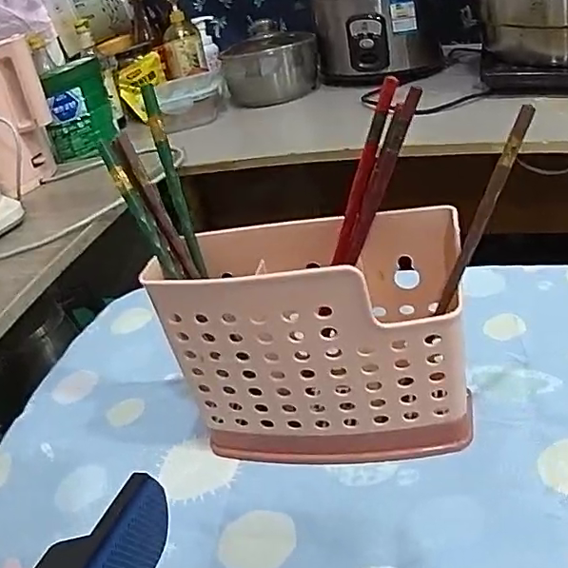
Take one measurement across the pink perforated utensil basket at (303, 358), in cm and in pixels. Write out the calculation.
Physical size ~ 15.9 cm
Opposite edges: (296, 222), (319, 462)
Size in the image = sqrt((319 - 296)**2 + (462 - 222)**2) = 241 px
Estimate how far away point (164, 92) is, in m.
0.99
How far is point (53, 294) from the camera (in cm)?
75.2
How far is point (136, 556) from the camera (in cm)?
9.4
